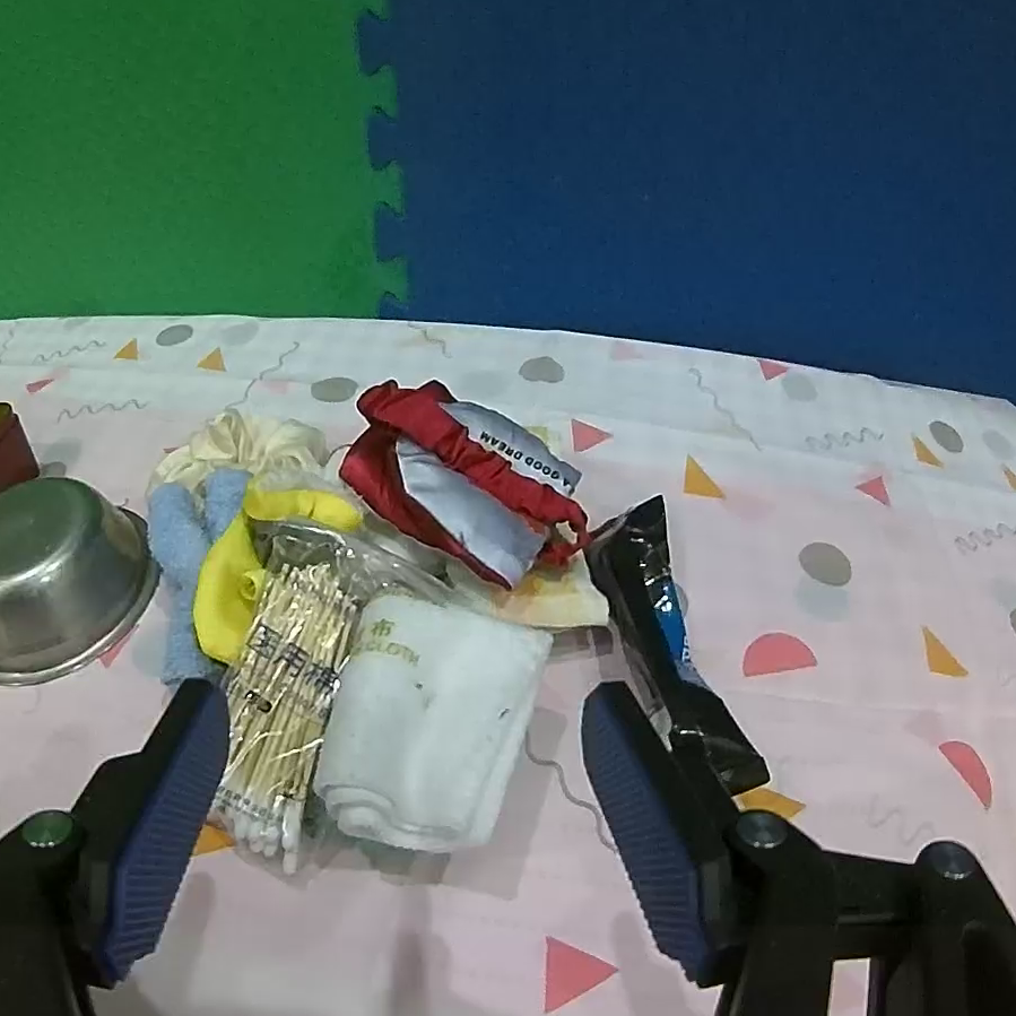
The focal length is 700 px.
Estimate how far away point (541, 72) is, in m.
0.384
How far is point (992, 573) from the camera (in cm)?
29.5
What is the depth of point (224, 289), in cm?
54.1
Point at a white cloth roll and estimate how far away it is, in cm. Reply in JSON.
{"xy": [439, 730], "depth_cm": 20.6}
